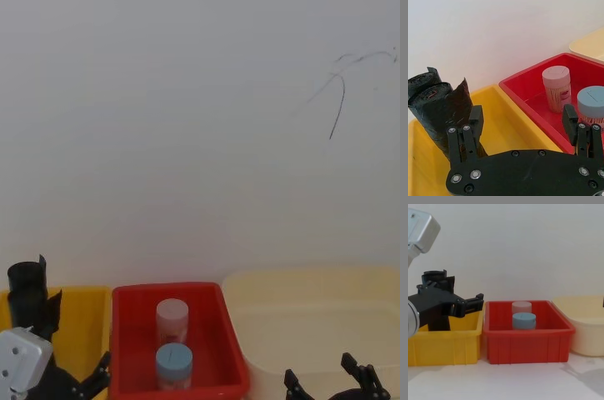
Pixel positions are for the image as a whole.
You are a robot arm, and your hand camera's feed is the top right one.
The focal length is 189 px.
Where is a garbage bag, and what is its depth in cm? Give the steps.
Location: (437, 107)
Edge pixels: (421, 124), (468, 90)
Size in pixels = sqrt((468 - 421)^2 + (124 - 90)^2) = 58 px
Real size: about 6.1 cm
Distance from the camera = focal length * real size / size in pixels = 189 * 6.1 / 58 = 19.9 cm
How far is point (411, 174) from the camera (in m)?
0.237
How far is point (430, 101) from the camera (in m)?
0.185
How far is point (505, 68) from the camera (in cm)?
47.7
